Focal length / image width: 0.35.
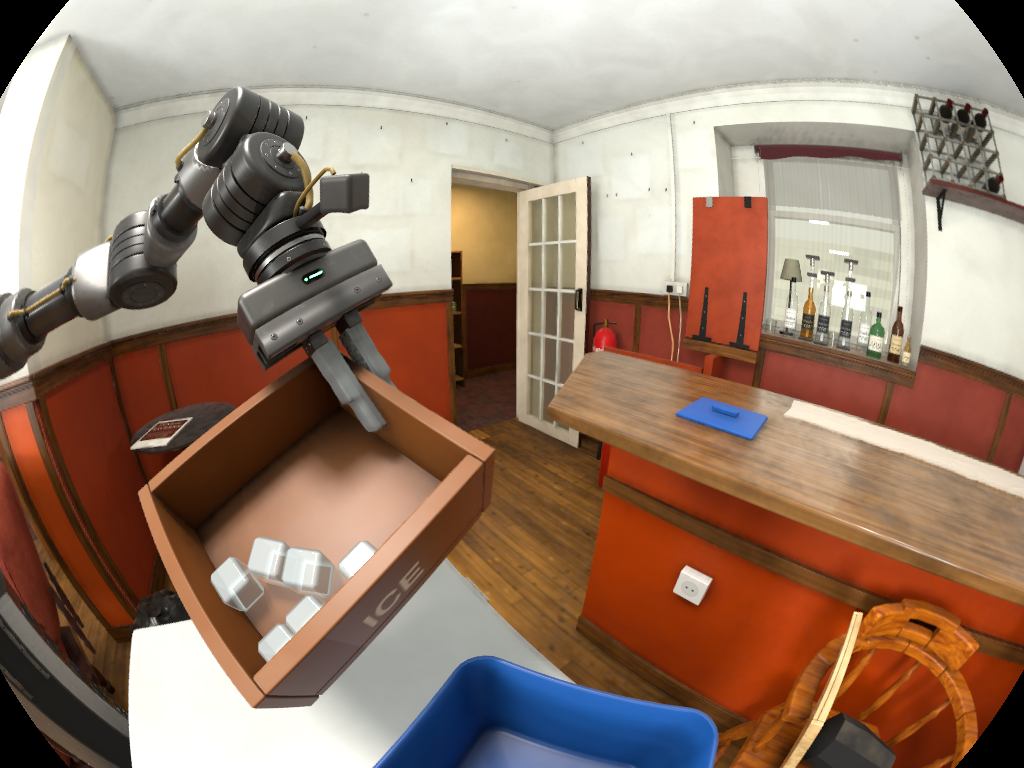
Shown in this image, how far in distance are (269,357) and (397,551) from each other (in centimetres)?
14.2

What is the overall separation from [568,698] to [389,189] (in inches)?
87.99

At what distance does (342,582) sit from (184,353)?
1.933 m

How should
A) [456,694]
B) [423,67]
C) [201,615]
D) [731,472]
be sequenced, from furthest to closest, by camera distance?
[423,67], [731,472], [456,694], [201,615]

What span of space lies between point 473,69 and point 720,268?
5.680 feet

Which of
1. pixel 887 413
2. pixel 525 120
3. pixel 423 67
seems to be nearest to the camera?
pixel 887 413

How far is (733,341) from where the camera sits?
1627 mm

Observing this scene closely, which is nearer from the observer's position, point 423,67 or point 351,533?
point 351,533

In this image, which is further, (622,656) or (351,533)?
(622,656)

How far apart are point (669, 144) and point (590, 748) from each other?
2.518 metres

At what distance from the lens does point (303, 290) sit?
204 millimetres

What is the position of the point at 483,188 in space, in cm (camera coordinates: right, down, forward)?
(-35.1, -240.7, 388.9)

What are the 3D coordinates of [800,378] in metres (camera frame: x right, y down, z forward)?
(1.523, -0.029, 1.432)

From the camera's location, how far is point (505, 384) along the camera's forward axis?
165.55 inches

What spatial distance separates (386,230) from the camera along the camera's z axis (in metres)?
1.842

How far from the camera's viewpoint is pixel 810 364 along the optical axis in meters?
1.374

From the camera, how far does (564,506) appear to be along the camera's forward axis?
194.5 cm

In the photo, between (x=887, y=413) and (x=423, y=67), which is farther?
(x=423, y=67)

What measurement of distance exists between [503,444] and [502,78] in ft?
8.293

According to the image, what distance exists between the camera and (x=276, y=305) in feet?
0.621

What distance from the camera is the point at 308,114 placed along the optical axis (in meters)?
1.324

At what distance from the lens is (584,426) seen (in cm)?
74.2

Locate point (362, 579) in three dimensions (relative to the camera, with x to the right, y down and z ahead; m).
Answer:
(-0.071, 0.093, 0.140)
